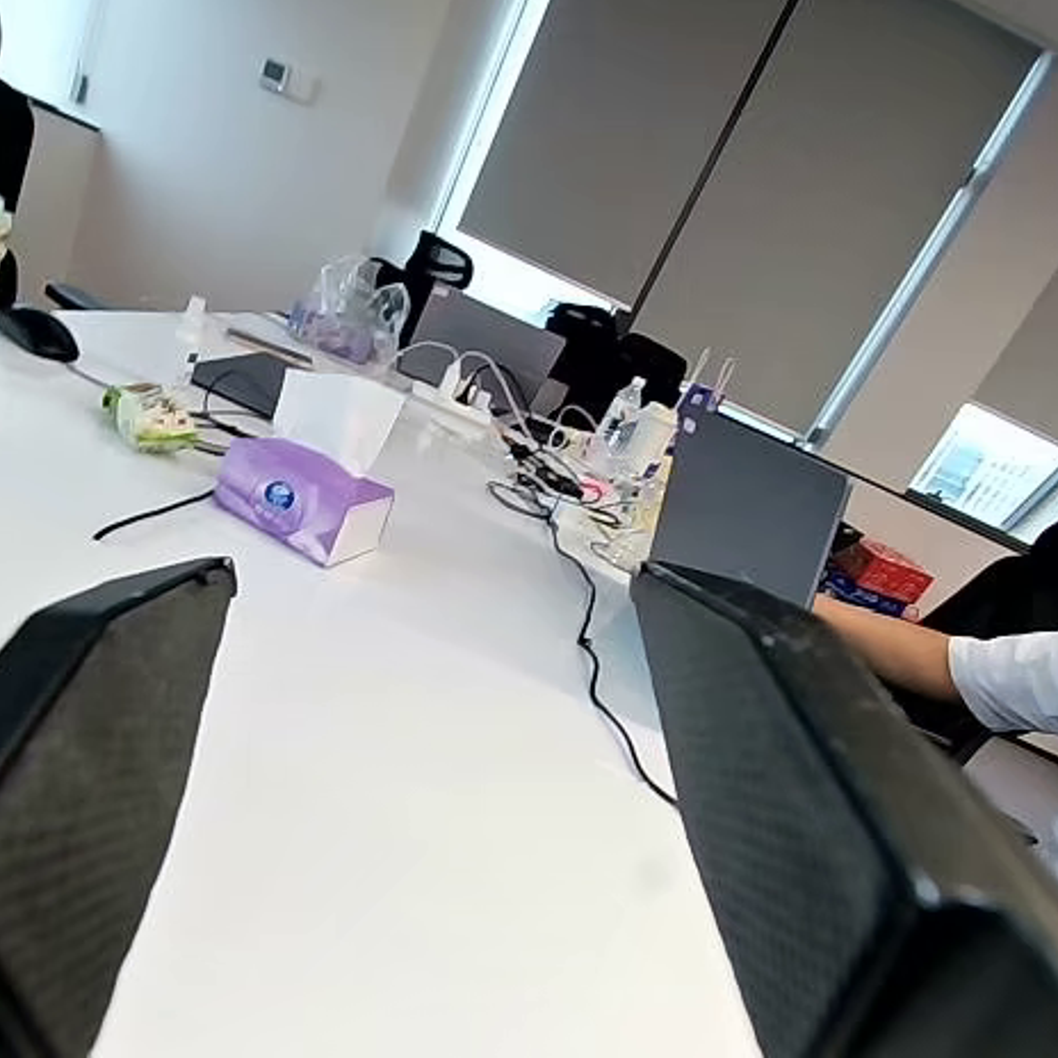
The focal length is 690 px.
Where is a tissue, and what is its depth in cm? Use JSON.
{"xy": [340, 413], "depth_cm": 58.5}
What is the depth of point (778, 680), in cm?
6.3
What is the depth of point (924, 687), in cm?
85.8
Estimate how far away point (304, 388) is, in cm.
59.4
